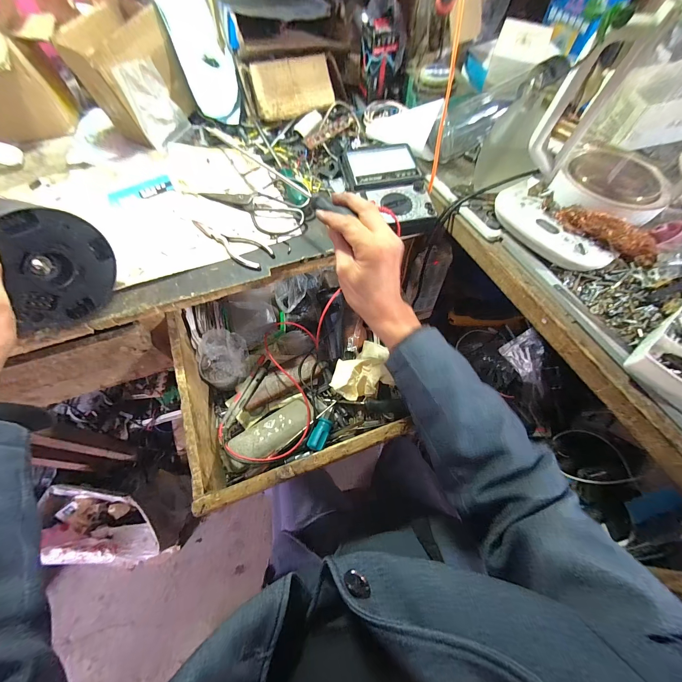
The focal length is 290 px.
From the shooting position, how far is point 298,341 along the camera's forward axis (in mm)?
541

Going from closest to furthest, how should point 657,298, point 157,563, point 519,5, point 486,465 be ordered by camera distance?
point 486,465, point 657,298, point 519,5, point 157,563

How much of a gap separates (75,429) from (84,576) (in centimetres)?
48.2

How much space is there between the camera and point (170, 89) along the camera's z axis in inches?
20.59

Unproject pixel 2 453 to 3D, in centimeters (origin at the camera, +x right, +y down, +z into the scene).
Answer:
(-29.7, 9.9, 25.2)

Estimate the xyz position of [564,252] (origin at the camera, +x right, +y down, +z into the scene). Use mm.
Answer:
(282, -112, 364)

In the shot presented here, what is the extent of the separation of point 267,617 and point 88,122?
901 millimetres

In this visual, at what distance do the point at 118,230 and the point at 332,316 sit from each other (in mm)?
361

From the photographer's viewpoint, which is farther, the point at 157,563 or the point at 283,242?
the point at 157,563

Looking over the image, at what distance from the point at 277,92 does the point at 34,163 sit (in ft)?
1.52

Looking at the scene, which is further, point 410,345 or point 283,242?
point 283,242

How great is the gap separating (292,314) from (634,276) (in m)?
0.50

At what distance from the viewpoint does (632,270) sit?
35.1cm

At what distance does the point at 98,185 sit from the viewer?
20.19 inches

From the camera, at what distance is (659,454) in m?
0.30

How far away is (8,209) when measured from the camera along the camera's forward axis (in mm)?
282

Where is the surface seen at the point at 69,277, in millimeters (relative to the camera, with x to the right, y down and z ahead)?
(-330, -77, 350)

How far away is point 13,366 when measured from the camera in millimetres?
420

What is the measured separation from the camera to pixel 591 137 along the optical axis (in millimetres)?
453

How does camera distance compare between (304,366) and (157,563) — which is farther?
(157,563)

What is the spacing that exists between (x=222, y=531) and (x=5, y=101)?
3.797 feet

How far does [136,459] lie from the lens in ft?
3.07

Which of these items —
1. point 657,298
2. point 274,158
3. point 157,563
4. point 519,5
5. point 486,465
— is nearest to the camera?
point 486,465
